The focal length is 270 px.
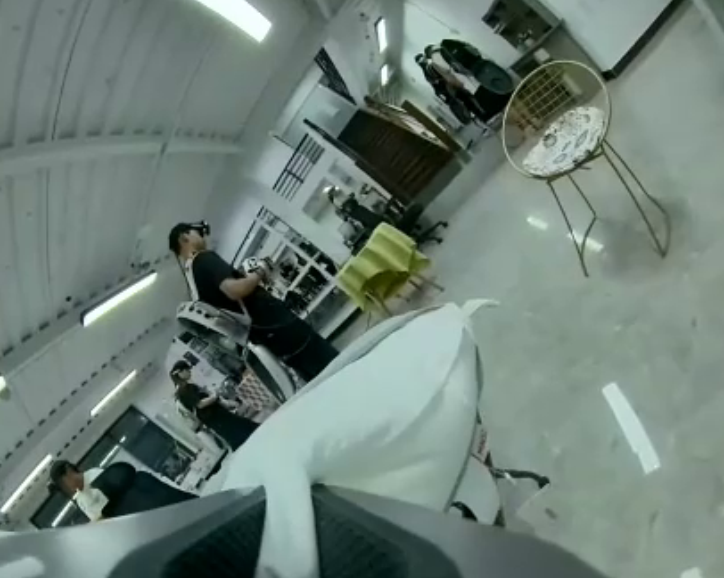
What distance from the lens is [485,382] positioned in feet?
3.911

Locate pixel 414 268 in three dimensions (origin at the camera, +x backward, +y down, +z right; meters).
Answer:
(-2.249, -0.167, 0.420)

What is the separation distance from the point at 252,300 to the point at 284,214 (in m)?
2.827

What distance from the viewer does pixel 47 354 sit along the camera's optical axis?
1.719 m

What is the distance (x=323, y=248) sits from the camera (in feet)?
13.163

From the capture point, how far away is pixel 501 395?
106.7 centimetres

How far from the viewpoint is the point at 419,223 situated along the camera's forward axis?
3.624 meters

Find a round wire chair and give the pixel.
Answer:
(559,129)

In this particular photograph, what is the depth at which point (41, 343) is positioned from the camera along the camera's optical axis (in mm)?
1457

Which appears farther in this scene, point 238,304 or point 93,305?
point 93,305

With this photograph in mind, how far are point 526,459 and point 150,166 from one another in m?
3.547

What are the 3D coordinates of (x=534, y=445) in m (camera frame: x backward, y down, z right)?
(-0.786, 0.482, 0.617)

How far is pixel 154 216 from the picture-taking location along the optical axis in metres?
2.719

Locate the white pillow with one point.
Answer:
(380,404)

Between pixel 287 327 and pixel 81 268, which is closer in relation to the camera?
pixel 287 327

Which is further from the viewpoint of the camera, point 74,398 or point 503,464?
point 74,398

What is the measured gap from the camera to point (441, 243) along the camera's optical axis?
10.436 ft

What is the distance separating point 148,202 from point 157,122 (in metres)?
0.918

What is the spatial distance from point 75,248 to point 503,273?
11.652 feet
